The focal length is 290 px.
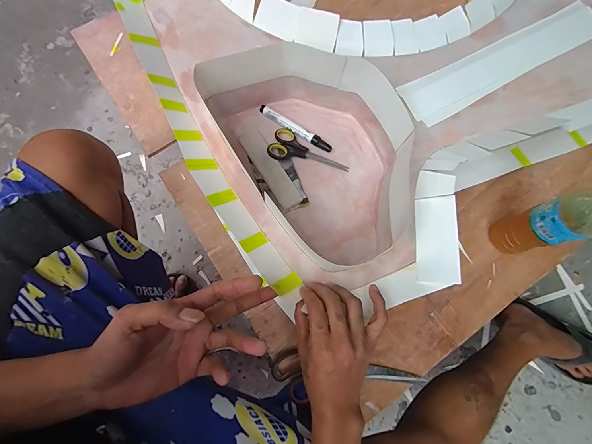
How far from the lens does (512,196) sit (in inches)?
21.49

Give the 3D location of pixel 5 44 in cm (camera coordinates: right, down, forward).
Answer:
(-92.4, -56.5, 92.8)

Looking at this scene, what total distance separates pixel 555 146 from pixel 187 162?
0.68m

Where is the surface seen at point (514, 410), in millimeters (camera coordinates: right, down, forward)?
(506, 436, 675)

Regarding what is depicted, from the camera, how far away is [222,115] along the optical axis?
50.4cm

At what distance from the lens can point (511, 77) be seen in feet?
1.48

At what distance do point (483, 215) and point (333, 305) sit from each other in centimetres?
38.9

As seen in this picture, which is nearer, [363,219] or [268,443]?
[268,443]

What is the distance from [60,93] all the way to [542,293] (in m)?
1.46

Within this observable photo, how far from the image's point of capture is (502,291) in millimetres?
503

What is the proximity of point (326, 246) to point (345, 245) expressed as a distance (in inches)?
1.18

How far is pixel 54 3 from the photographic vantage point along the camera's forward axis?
3.244 ft

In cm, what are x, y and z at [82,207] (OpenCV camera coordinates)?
(-28.1, -1.9, 38.5)

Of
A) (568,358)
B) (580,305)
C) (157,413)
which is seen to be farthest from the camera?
(580,305)

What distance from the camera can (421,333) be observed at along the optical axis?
0.48 meters

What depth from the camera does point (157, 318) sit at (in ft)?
0.79

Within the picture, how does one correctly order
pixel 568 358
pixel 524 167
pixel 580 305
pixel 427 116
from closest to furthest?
pixel 427 116, pixel 524 167, pixel 568 358, pixel 580 305

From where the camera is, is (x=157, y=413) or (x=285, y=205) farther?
(x=285, y=205)

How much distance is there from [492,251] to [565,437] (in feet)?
1.73

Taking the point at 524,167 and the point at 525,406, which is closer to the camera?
the point at 524,167

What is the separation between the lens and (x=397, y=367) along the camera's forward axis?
46.3cm

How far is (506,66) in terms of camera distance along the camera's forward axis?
455mm

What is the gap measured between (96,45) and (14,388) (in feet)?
2.20
